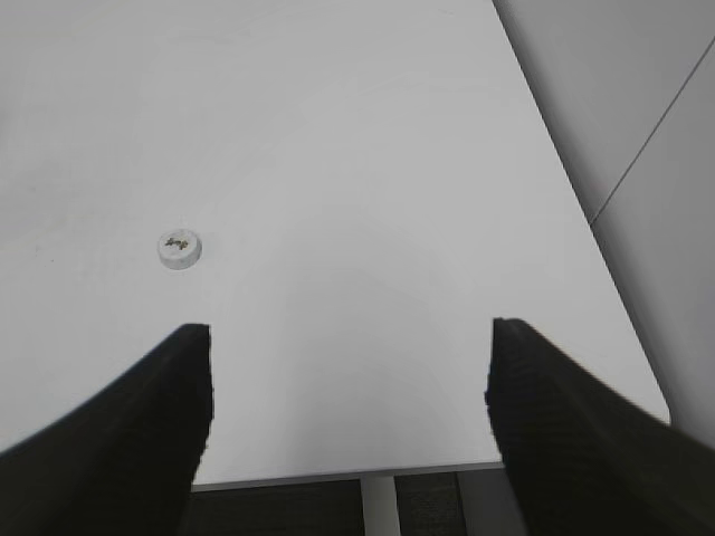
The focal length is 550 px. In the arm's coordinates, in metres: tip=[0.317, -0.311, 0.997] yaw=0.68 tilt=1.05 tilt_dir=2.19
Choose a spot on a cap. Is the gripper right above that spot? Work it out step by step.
Cap: at (178, 248)
Where the gripper would land: (303, 530)
Gap right in the image: about -0.098 m
Gap up in the image: about 0.181 m
Image right, in the arm's axes = (cos(yaw), sin(yaw)) = (cos(0.68), sin(0.68)) = (0.778, 0.629)
Image up, in the arm's axes = (-sin(yaw), cos(yaw)) = (-0.629, 0.778)
Move = gap right * image right + gap up * image up = -0.098 * (0.778, 0.629) + 0.181 * (-0.629, 0.778) = (-0.190, 0.079) m
Target = tip + move = (0.317, -0.311) + (-0.190, 0.079) = (0.127, -0.232) m
Distance to move = sqrt((-0.190)^2 + 0.079^2) = 0.206 m
Lined up (within 0.02 m)? 0.206 >= 0.02, so no
